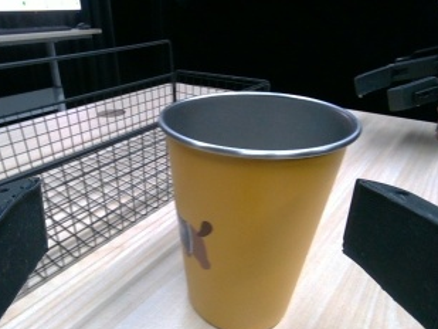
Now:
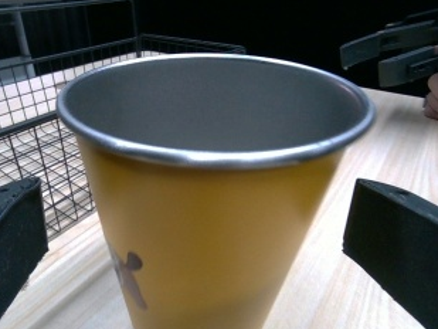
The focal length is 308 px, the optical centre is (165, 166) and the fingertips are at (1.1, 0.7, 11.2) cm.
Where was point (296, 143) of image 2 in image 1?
[310, 146]
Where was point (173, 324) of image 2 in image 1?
[229, 278]
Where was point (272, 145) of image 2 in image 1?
[294, 147]
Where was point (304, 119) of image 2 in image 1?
[316, 136]
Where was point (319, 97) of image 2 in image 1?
[324, 119]
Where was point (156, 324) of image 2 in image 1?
[215, 282]
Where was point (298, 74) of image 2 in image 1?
[309, 104]
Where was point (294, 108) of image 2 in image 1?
[308, 128]
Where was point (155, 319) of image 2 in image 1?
[215, 276]
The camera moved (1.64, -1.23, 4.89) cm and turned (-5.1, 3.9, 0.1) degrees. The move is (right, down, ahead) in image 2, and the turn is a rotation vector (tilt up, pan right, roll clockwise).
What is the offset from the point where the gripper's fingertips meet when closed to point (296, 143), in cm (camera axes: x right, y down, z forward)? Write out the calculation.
In image 1: (310, 146)
Lens distortion: small, but the point shifts too little to triangulate reliably
Depth ≈ 10.9 cm
Right of the camera = (x - centre x) × depth / focal length = (296 - 165) × 10.9 / 308 = 4.6 cm
Down from the camera = (y - centre y) × depth / focal length = (143 - 166) × 10.9 / 308 = -0.8 cm
Offset = (right, down, depth) - fingertips = (4.6, -0.8, 10.9) - (1.1, 0.7, 11.2) = (3.5, -1.5, -0.3) cm
Between the fingers? maybe
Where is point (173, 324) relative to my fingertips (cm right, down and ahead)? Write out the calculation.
In image 1: (229, 278)
Lens distortion: small
With the camera's turn undone = (229, 278) rotated by (5.1, -3.9, -0.1) degrees = (206, 247)
Parallax in y = 247 - 324 = -77 px
Pixels from centre = 247 - 166 = 81 px
Depth = (focal length × move down - pixels from centre × move ahead) / parallax = (308 × (-1.23) - 81 × 4.89) / (-77) = (-378.84 - 396.09) / (-77) = -774.93 / (-77) = 10.1 cm
Right of the camera = (x - centre x) × depth / focal length = (173 - 165) × 10.1 / 308 = 0.3 cm
Down from the camera = (y - centre y) × depth / focal length = (324 - 166) × 10.1 / 308 = 5.2 cm
Offset = (right, down, depth) - fingertips = (0.3, 5.2, 10.1) - (1.1, 0.7, 11.2) = (-0.8, 4.5, -1.1) cm
Between the fingers? no
